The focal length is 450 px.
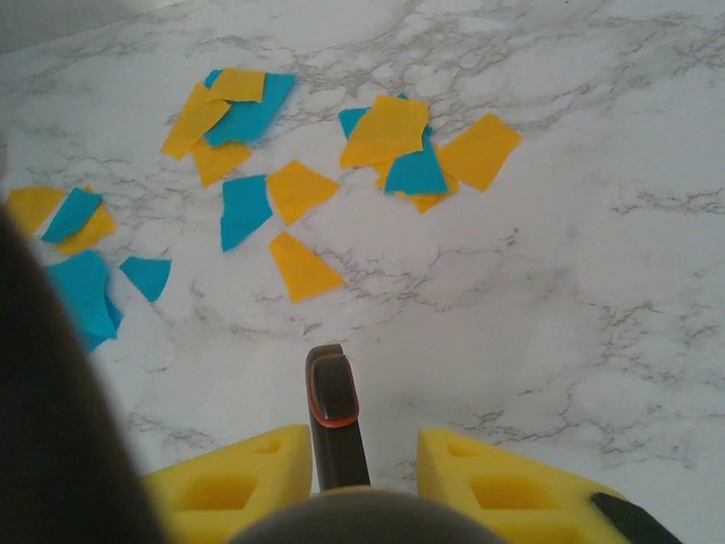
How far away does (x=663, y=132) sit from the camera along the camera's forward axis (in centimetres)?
31.1

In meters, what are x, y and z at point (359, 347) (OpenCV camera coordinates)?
(-0.002, 0.048, 0.302)

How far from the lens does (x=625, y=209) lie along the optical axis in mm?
297

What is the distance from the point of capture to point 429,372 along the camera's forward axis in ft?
0.938

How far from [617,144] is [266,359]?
29.2 cm

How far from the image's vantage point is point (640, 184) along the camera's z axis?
0.301 meters

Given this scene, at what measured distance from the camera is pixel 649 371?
25.9 centimetres

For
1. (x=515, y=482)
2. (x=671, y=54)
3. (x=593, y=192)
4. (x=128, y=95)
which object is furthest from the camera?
(x=128, y=95)

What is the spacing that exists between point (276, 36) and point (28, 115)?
0.929ft

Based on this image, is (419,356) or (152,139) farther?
(152,139)

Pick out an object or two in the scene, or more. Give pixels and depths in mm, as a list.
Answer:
- brush [331, 397]: 155 mm

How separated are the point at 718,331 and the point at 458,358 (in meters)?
0.151

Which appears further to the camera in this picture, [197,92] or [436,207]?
[197,92]

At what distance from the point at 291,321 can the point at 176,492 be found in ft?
0.842

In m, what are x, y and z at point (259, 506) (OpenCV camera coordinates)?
(-0.014, 0.031, 0.060)

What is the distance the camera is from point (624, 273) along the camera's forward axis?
0.282 metres

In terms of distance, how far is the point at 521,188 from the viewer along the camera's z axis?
0.318 metres

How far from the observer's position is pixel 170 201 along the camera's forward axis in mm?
385
